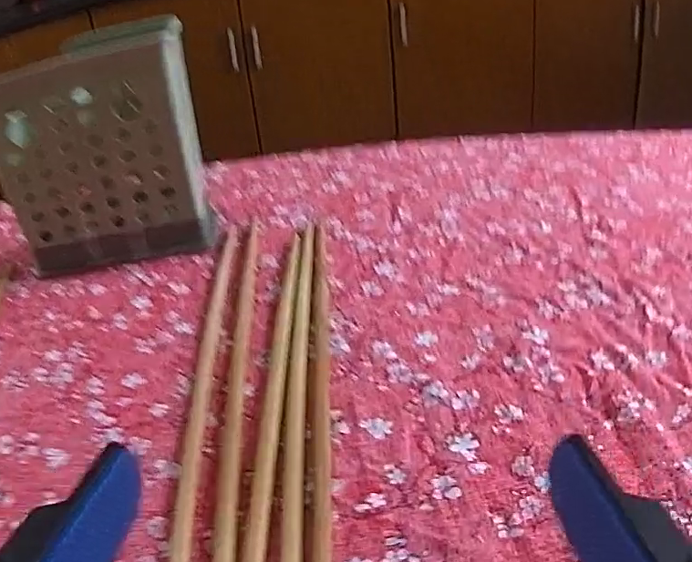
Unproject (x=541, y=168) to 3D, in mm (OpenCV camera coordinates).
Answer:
(160, -93, 438)

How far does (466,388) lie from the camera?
0.819 ft

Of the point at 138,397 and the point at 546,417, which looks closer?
the point at 546,417

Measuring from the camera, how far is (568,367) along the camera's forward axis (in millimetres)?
252

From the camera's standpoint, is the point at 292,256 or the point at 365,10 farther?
the point at 365,10

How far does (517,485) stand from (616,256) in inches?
7.39

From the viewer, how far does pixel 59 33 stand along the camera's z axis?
4.014ft

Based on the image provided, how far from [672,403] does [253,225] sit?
280mm

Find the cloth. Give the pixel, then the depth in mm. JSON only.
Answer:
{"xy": [666, 338], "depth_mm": 260}

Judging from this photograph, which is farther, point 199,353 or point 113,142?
point 113,142

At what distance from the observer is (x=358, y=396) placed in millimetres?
252

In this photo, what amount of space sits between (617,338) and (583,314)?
0.024 meters

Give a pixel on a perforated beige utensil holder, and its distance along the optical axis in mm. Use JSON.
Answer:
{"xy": [92, 156], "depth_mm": 313}

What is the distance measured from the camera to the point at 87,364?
28.0 centimetres

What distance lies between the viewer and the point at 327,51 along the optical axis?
1.396m

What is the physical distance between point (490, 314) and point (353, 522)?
138 mm

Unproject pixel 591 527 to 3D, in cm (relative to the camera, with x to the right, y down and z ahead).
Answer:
(4.5, 4.5, 8.9)

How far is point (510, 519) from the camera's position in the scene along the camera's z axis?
0.191 metres

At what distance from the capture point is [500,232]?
0.358 meters
